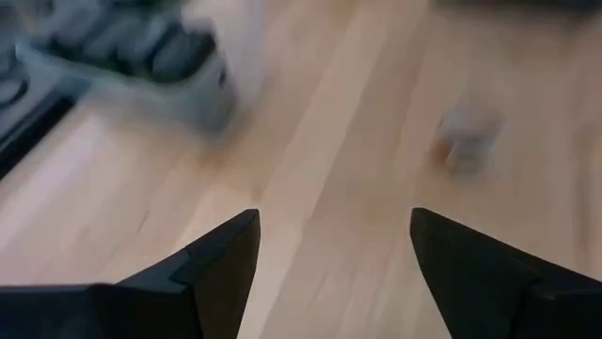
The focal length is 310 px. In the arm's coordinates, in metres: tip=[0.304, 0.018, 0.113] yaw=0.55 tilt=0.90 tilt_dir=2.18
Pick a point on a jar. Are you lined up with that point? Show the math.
Jar: at (463, 141)
Going straight down, the gripper lands at: (330, 291)
Gap right in the picture ≈ 0.123 m
Gap up in the picture ≈ 0.125 m
Picture right, in the arm's axes = (cos(yaw), sin(yaw)) = (cos(0.55), sin(0.55)) = (0.853, 0.523)
Picture up, in the arm's axes = (-sin(yaw), cos(yaw)) = (-0.523, 0.853)
Move = gap right · picture right + gap up · picture up = 0.123 · (0.853, 0.523) + 0.125 · (-0.523, 0.853) = (0.040, 0.171) m
Goal = tip + move = (0.304, 0.018) + (0.040, 0.171) = (0.344, 0.189) m
Length of the move = √(0.040² + 0.171²) = 0.176 m
Lined up (within 0.02 m)? 0.176 ≥ 0.02, so no
